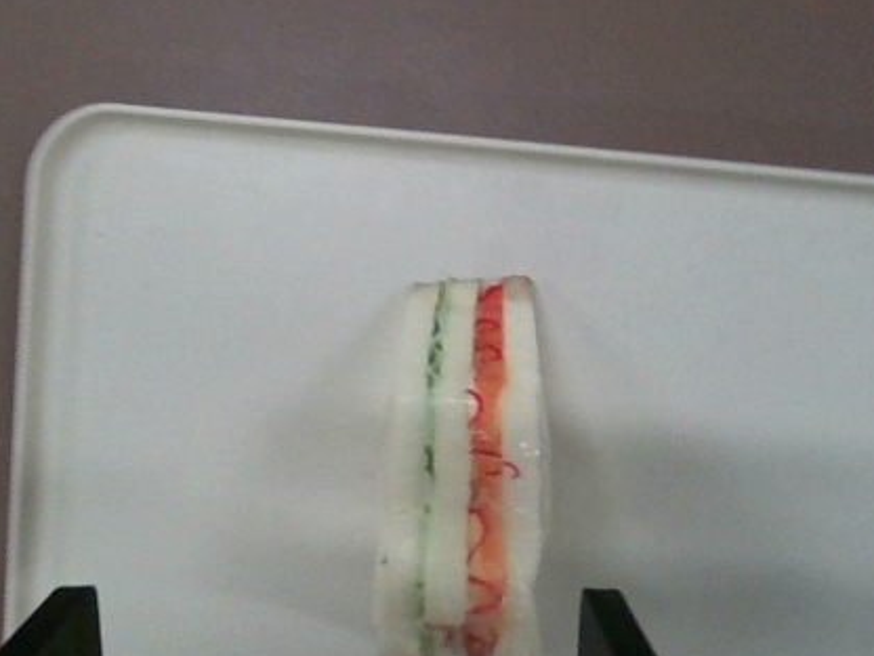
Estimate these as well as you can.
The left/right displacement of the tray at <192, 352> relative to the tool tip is 2.9 inches to the left.
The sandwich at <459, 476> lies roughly 4.2 inches from the fingertips.
